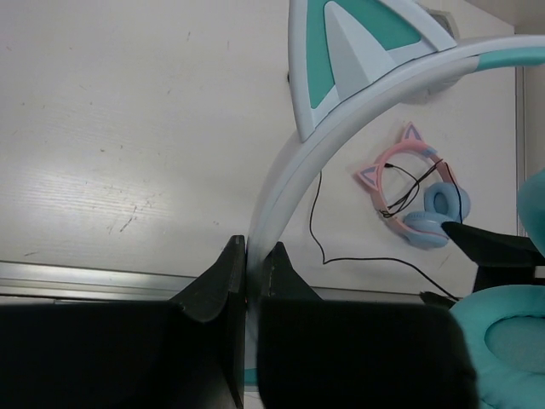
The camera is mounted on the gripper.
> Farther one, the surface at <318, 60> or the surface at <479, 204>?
the surface at <479, 204>
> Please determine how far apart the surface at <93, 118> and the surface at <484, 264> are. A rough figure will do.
approx. 51 cm
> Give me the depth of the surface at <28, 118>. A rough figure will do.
approx. 43 cm
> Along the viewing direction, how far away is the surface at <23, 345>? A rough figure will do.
approx. 3 cm
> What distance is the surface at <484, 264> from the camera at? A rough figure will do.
approx. 33 cm
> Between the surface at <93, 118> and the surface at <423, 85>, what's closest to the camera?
the surface at <423, 85>
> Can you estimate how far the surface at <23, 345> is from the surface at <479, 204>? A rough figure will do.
approx. 85 cm
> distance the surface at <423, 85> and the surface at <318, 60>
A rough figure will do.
approx. 3 cm
